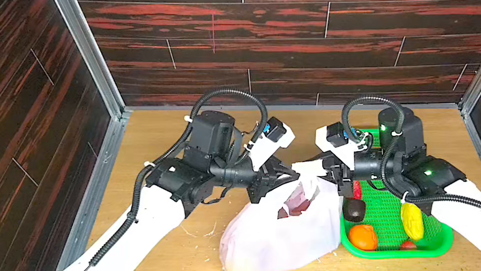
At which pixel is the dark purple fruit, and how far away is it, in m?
(354, 210), 0.926 m
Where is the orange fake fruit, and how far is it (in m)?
(363, 237), 0.867 m
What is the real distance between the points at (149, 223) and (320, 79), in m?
0.795
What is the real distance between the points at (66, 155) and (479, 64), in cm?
123.3
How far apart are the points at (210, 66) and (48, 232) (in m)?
0.619
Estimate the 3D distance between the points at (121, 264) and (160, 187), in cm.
11.5
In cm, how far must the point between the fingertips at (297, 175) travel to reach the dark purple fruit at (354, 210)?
29.4
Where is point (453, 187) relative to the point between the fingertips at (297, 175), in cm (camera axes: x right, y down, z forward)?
22.2, 0.3, -15.8
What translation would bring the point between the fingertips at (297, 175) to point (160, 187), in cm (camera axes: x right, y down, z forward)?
-21.0, 0.1, -17.7
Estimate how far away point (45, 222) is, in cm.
88.5
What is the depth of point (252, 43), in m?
1.052
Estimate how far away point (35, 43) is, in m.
0.842
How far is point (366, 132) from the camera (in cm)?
60.4
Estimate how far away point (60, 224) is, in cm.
95.2
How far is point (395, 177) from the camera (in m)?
0.595
